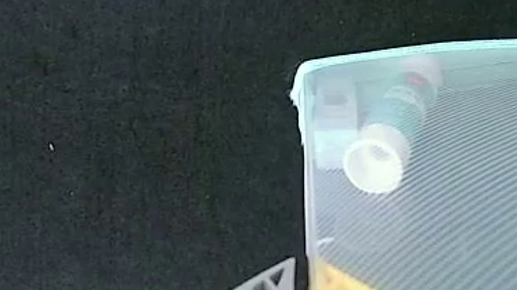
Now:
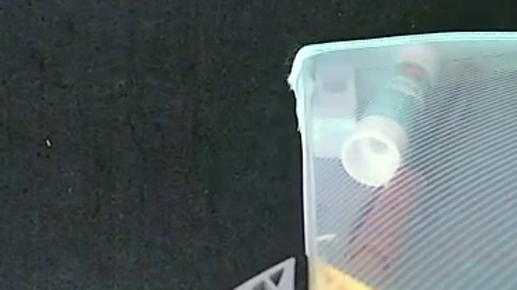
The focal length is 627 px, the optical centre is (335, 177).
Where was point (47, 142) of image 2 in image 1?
[50, 146]
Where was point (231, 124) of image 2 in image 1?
[233, 130]
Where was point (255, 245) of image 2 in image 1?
[255, 250]
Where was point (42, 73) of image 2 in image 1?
[46, 78]
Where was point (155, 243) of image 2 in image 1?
[156, 247]
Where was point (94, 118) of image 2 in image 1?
[97, 122]
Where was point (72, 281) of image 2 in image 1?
[73, 284]
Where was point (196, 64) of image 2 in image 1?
[199, 70]
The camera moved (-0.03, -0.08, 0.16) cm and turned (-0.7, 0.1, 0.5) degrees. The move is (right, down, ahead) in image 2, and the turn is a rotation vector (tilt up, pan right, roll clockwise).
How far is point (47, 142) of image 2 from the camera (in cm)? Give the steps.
Match in image 1: (50, 146)
Lens distortion: small
Corrected for the turn = (50, 146) rotated by (0.7, -0.1, -0.5) degrees = (48, 141)
Shift in x = 48 - 47 = 1 px, too small to triangulate
Estimated depth: about 27.1 cm
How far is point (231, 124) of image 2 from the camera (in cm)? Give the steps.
Match in image 1: (233, 130)
Lens distortion: small
Corrected for the turn = (233, 130) rotated by (0.7, -0.1, -0.5) degrees = (231, 123)
Shift in y = 123 - 124 = -1 px, too small to triangulate
Estimated depth: about 27.1 cm
